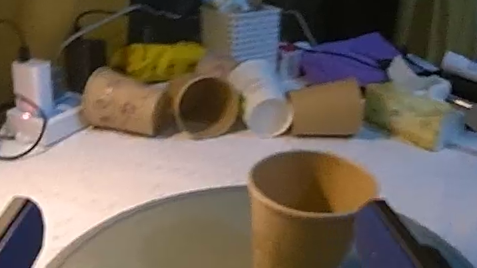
The side of the image the white cup at pixel (266,111) must move toward to reach the tan paper cup at pixel (118,103) is the left.
depth from camera, the brown paper cup at pixel (307,199) vs the white cup at pixel (266,111): closer
The tan paper cup at pixel (118,103) reaches the brown paper cup at pixel (307,199) after moving, by the camera's directions, 0.156 m right, 0.058 m down and 0.191 m back.
